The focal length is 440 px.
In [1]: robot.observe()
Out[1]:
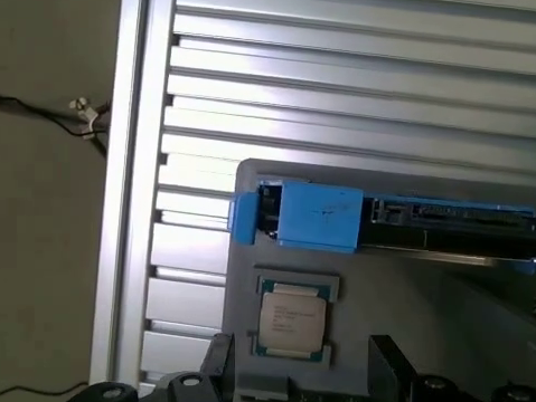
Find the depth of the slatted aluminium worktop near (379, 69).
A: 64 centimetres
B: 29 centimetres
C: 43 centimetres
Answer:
B
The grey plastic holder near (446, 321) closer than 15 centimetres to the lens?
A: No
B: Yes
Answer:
A
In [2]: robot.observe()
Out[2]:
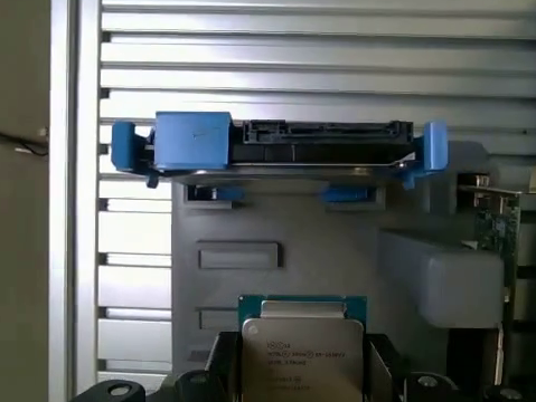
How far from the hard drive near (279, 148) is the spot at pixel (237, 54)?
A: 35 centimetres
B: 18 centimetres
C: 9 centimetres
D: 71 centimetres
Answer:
B
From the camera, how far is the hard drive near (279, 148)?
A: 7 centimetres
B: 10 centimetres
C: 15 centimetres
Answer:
C
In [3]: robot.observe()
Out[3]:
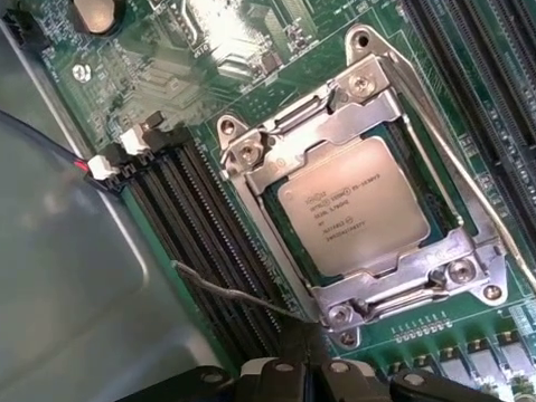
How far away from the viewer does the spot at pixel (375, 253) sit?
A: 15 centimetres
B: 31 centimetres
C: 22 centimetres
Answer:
A
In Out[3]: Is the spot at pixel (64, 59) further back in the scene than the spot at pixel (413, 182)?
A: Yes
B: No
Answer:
A
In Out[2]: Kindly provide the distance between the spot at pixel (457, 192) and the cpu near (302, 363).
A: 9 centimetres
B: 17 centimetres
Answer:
B
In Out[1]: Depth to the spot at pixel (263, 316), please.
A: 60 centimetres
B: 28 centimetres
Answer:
B
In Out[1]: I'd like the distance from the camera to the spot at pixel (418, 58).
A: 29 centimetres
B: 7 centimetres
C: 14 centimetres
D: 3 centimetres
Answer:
A
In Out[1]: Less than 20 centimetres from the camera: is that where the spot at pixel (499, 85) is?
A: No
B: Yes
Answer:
A
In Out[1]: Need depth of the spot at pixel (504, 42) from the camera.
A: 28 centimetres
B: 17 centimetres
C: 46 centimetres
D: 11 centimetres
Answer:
A
